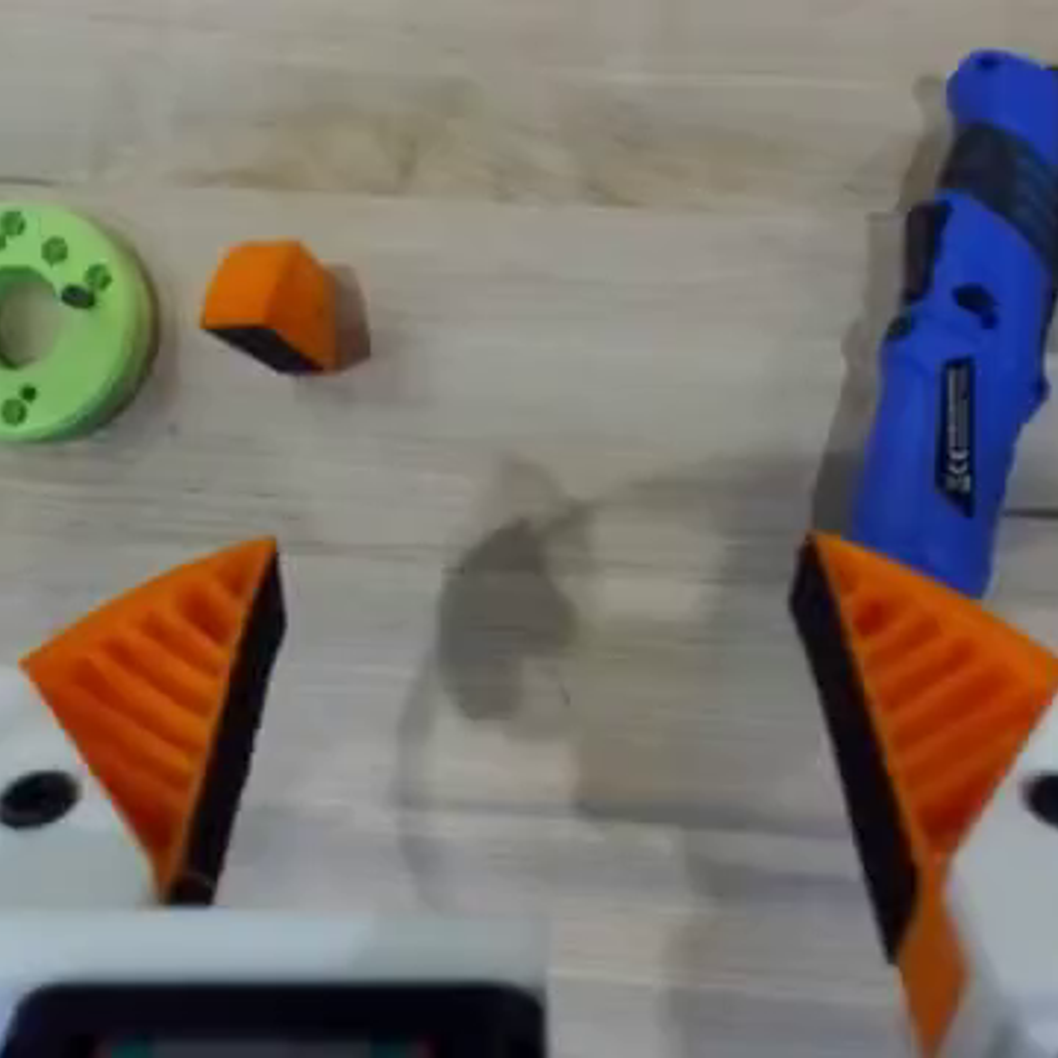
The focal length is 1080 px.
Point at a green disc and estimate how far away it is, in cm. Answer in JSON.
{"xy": [19, 245], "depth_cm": 39.0}
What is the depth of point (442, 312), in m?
0.401
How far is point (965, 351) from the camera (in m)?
0.348
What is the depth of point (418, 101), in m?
0.404
